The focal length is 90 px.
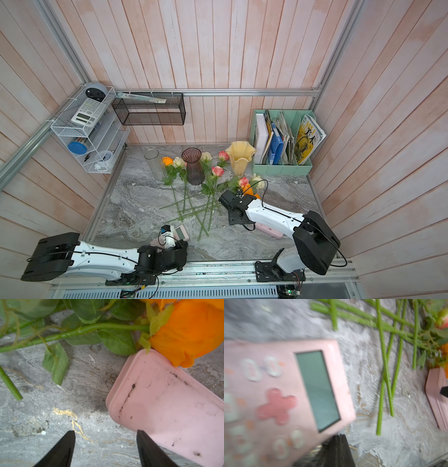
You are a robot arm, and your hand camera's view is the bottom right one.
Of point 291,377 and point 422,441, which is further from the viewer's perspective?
point 422,441

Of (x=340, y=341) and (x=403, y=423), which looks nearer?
(x=340, y=341)

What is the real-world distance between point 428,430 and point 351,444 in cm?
27.6

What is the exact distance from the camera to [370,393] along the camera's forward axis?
12.6 centimetres

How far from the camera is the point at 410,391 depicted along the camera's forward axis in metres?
0.193

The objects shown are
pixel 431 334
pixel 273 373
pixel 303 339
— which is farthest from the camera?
pixel 431 334

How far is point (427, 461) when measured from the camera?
0.226 m

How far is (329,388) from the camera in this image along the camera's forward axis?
3.23 inches

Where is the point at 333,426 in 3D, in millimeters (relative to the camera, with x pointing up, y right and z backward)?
(-36, -2, -82)

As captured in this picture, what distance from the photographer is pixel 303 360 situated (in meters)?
0.072

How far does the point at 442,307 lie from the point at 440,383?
0.187 metres

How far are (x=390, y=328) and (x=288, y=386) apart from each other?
0.550ft

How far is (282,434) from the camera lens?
0.203 ft

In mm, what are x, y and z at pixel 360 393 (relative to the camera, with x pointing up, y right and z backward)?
(-12, 31, -117)

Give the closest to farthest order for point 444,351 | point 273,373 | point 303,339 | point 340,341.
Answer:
point 273,373 → point 303,339 → point 340,341 → point 444,351

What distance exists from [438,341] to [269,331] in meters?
0.336

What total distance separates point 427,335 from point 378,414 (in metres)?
0.214

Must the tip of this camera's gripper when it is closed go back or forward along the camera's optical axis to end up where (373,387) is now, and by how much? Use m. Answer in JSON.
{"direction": "forward", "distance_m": 0.036}

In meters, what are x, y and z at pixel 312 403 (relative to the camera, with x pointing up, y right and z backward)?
(-0.015, -0.018, -0.073)

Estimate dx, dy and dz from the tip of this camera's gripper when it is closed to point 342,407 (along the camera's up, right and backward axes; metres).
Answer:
(0.030, 0.003, 0.006)

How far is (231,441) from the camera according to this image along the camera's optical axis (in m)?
0.051

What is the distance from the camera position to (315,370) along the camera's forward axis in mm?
77

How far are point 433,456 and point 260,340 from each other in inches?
17.34

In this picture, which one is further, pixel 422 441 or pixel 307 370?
pixel 422 441

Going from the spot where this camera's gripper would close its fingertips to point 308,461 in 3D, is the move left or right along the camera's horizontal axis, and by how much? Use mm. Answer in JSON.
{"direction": "left", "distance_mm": 26}

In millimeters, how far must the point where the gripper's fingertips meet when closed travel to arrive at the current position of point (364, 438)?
41

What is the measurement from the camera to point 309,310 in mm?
89
